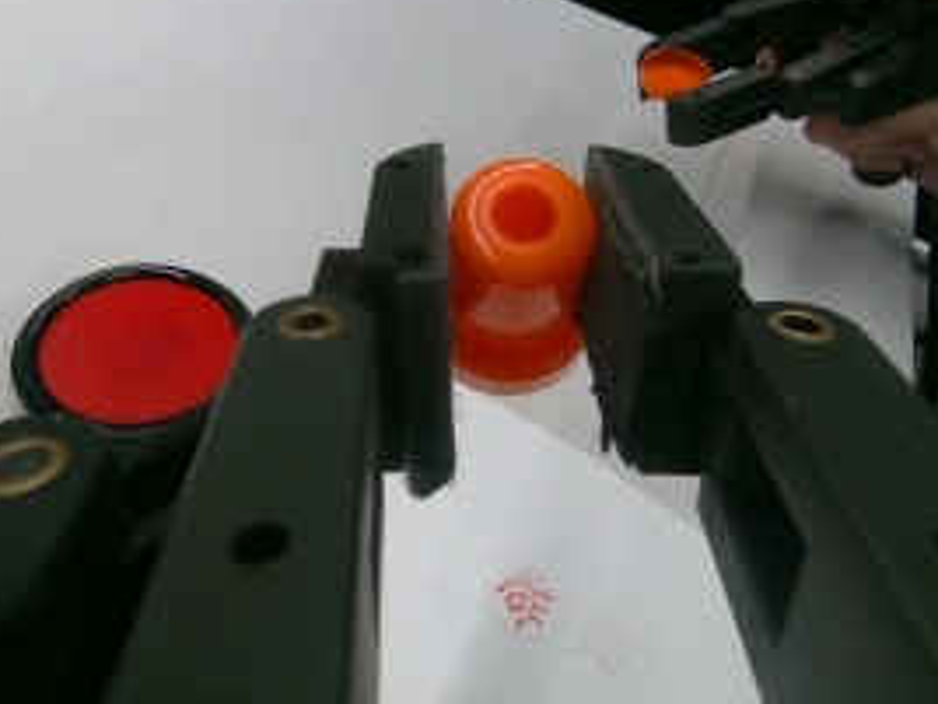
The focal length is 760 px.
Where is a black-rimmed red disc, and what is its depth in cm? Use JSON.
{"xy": [124, 348], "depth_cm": 22.3}
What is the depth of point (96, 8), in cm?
36.9
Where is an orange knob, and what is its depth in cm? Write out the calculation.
Position in the image: (519, 204)
Edge pixels: (523, 159), (523, 390)
Span in pixels = 390 - 159 = 231 px
True span ≈ 3.1 cm
Depth = focal length * true span / span in pixels = 760 * 3.1 / 231 = 10.2 cm
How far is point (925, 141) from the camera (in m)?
0.312
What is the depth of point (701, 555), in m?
0.231
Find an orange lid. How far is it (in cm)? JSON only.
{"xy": [677, 71], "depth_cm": 29.5}
